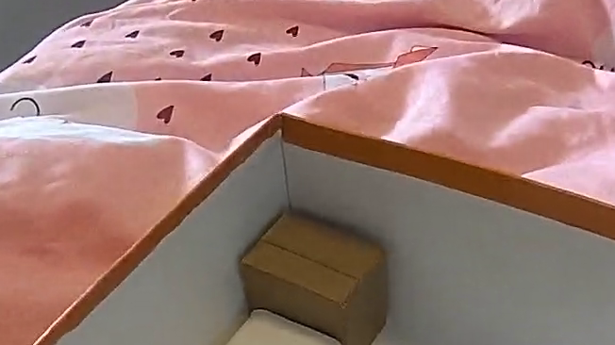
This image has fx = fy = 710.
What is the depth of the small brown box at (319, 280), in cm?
36.9
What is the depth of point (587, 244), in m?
0.285
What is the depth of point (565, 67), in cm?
54.2
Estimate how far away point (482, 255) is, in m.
0.323
